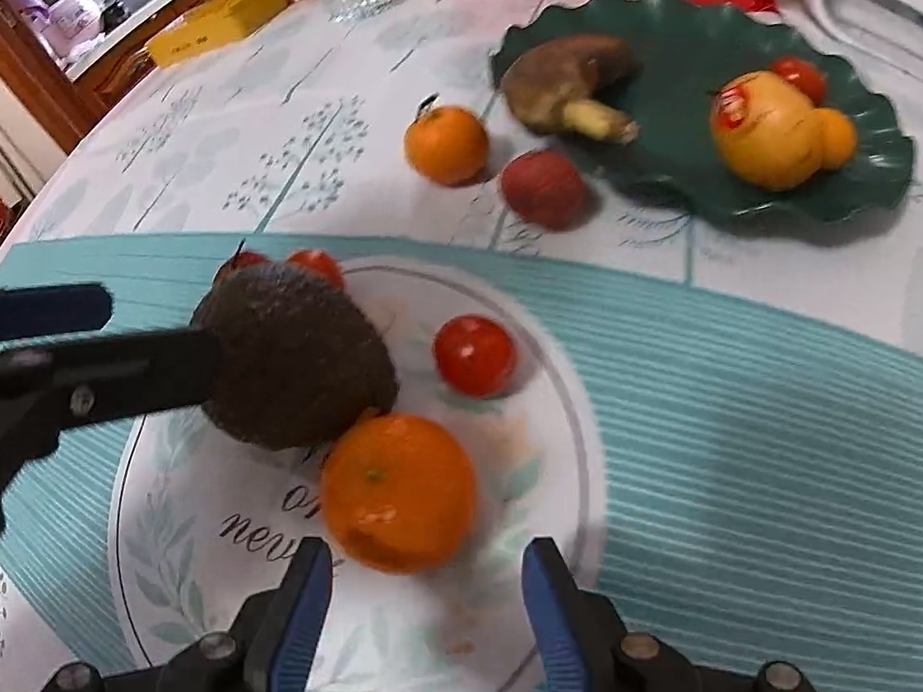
Need depth of the orange at (399, 500) from the camera. Measure in inches. Leave out the unit.
5.0
Need depth of the yellow box at (229, 17) from the camera. Measure in inches. Leave out the unit.
16.1
What's the as-the-crow-flies distance from the orange at (399, 500) to the yellow box at (229, 17) in inches? Leave out the unit.
23.6
Am I right that the orange at (399, 500) is wider than 1.1in? Yes or no?
Yes.
